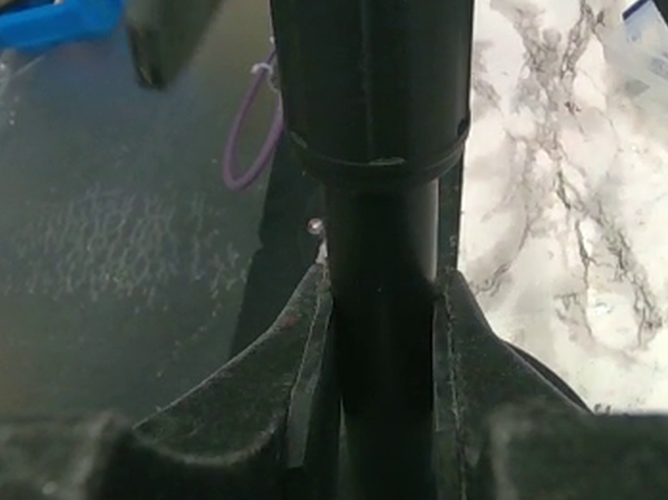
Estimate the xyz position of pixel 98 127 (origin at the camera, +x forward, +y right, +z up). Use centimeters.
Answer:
(73.2, -22.0, 11.7)

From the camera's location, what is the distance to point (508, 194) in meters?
0.477

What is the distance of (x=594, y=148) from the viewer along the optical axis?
1.526 ft

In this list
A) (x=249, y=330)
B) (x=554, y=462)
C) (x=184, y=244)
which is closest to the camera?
(x=554, y=462)

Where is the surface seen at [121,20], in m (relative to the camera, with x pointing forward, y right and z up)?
(0.835, -0.231, 0.252)

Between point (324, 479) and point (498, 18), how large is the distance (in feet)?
1.769

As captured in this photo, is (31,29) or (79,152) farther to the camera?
(31,29)

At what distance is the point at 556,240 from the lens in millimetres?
443

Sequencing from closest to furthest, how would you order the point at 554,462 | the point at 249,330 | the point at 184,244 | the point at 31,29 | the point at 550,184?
1. the point at 554,462
2. the point at 550,184
3. the point at 249,330
4. the point at 184,244
5. the point at 31,29

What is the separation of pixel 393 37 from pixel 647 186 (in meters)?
0.398

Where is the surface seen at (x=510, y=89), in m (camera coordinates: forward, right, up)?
(0.527, 0.127, 0.116)

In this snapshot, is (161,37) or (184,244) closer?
(161,37)

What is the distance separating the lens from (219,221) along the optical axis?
0.583m

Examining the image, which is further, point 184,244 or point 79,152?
point 79,152

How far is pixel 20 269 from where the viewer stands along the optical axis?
662 mm

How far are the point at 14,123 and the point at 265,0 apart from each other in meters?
0.291

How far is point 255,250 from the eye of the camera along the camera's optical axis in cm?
54.9

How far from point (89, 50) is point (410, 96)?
2.657 ft

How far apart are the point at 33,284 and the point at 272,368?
0.593 metres

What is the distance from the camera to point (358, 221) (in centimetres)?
10.1

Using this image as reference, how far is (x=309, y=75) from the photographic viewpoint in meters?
0.085

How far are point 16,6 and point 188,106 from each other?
0.309 metres

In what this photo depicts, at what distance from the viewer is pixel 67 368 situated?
569 mm
